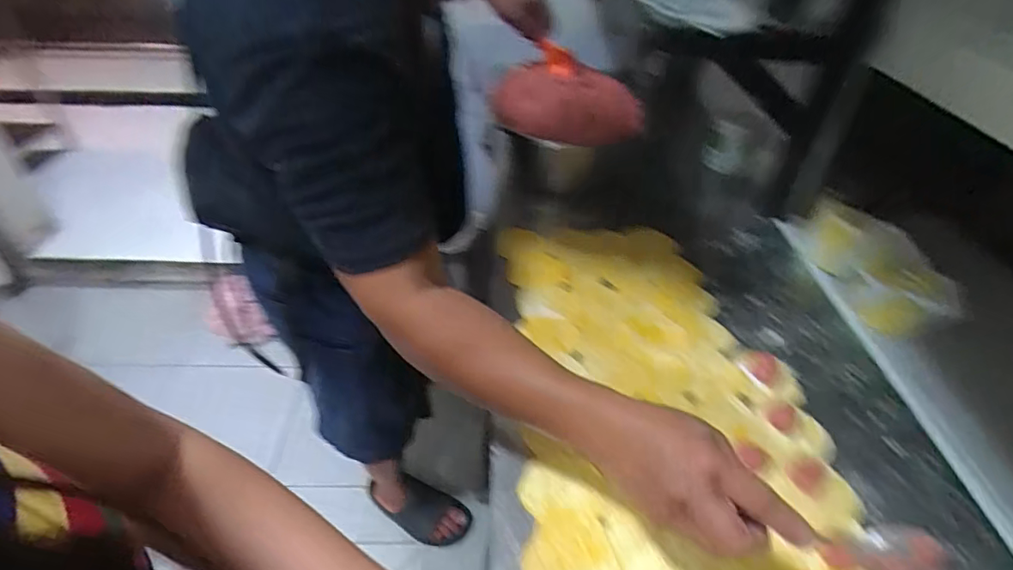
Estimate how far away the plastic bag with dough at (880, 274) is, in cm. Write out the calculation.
Edge pixels: (826, 196), (953, 319)
Actual span ≈ 25.2 cm
Apparent span = √((953 - 826)² + (319 - 196)²) = 177 px
Focal length ≈ 510 px
Depth = focal length · actual span / apparent span = 510 · 25.2 / 177 = 72.6 cm
